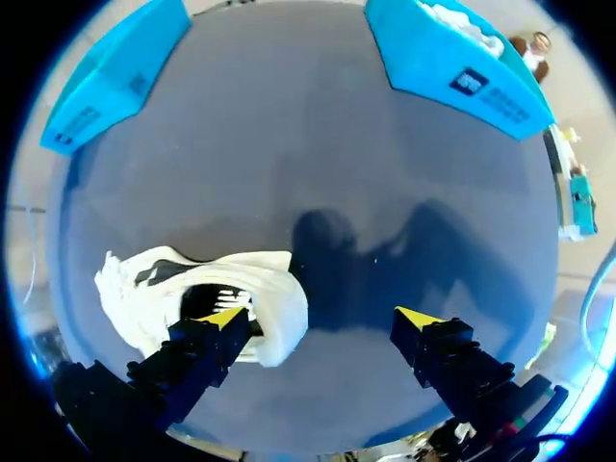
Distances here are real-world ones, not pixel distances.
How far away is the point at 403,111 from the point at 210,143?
0.855 ft

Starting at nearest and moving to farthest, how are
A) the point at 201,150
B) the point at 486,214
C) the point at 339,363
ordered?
the point at 201,150, the point at 339,363, the point at 486,214

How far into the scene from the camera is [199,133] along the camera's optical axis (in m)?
0.200

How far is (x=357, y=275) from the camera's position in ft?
0.730

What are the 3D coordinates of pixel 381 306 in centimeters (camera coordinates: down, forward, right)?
(8.4, 22.6, 7.2)

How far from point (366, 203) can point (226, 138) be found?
0.185 m

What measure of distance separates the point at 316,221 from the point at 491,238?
28.6 cm

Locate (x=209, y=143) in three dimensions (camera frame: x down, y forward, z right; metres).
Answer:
(-0.114, 0.202, -0.138)

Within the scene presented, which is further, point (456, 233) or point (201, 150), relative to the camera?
point (456, 233)

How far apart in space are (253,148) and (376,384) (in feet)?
1.152

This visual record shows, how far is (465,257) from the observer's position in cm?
24.0

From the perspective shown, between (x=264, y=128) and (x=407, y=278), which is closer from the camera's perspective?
(x=264, y=128)

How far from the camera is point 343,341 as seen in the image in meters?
0.221

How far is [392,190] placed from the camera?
226 mm

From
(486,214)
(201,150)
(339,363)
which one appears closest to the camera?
(201,150)

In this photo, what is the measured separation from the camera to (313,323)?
0.218 m

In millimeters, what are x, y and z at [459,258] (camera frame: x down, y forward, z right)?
(31, 238, 195)

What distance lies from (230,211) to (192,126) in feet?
0.447

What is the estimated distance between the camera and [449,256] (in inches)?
9.30

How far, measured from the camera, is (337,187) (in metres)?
0.219

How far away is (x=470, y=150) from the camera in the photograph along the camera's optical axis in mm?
242

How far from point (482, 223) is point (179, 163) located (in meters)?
0.440

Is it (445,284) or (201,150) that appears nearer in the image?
(201,150)
